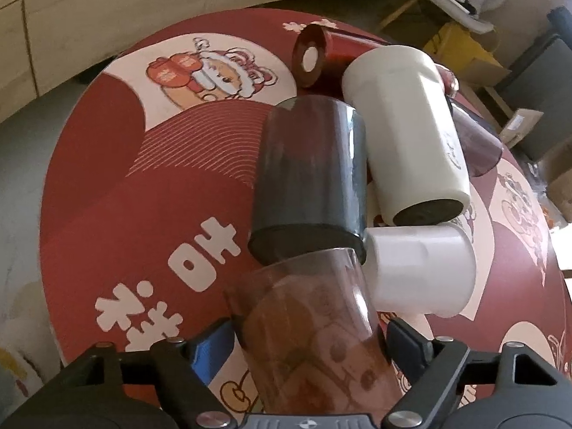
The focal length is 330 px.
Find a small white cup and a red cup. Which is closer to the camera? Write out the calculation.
Small white cup: at (423, 273), depth ≈ 17.6 cm
Red cup: at (314, 52), depth ≈ 24.8 cm
Comparison: 17.6 < 24.8
Closer to the camera: small white cup
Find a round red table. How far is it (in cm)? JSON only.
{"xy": [95, 221], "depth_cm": 16.0}
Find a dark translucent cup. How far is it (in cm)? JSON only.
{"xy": [475, 143], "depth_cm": 27.1}
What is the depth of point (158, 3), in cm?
47.1
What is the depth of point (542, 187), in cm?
130.6
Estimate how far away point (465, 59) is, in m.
1.089
